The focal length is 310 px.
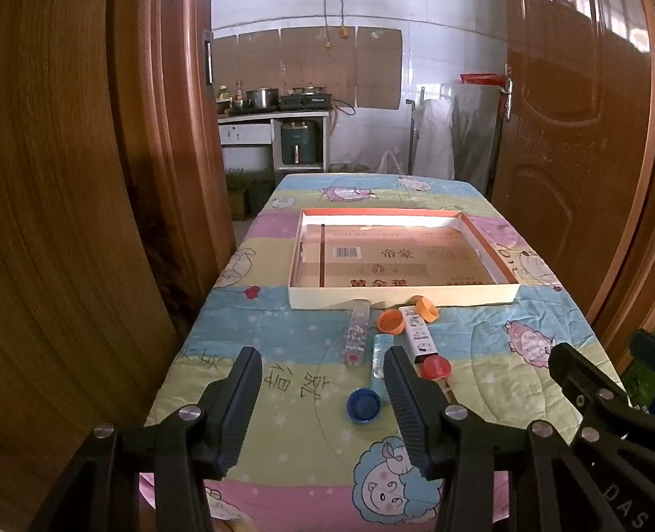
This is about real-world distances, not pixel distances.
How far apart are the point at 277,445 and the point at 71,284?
0.688 feet

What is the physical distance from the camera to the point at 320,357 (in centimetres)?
29.8

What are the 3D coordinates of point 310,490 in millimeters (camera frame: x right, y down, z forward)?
(-12, 169, 184)

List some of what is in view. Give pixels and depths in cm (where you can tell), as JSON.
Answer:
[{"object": "shallow cardboard tray", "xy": [402, 296], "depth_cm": 34.8}, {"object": "kitchen counter", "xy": [276, 117], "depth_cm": 165.6}, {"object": "red cap", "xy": [436, 366], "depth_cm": 27.0}, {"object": "clear tube", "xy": [356, 332]}, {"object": "blue cap", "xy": [363, 405], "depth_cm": 24.0}, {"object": "white box", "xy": [418, 334], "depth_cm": 30.9}]

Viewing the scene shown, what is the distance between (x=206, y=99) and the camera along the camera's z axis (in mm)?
326

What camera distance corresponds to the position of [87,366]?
0.596 ft

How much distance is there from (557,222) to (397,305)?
729 millimetres

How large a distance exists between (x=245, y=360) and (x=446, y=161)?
1689 mm

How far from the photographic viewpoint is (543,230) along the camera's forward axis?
798mm

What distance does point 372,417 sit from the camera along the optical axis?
238 millimetres

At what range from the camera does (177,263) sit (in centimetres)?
34.0

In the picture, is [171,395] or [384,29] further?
[384,29]

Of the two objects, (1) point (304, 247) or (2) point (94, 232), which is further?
(1) point (304, 247)

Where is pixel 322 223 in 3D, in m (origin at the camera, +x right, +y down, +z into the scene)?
(-0.009, -0.076, 0.541)

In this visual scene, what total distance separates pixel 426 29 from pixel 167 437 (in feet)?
8.34

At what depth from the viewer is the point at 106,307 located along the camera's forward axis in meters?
0.21

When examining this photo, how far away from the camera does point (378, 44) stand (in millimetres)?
1782

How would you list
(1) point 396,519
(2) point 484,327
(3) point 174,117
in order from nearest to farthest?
1. (1) point 396,519
2. (3) point 174,117
3. (2) point 484,327
